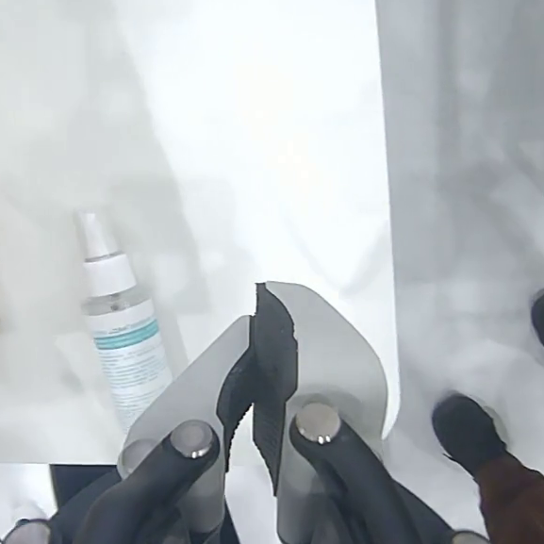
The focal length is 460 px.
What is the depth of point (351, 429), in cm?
8.5
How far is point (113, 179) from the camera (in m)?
0.253
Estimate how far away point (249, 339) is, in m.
0.117
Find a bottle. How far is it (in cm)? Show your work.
Pixel: (121, 317)
Edges: (87, 326), (152, 304)
Size in pixels = sqrt((152 - 87)^2 + (326 - 304)^2) = 69 px
True size: about 3.6 cm
Distance = focal length * true size / size in pixels = 460 * 3.6 / 69 = 24.0 cm
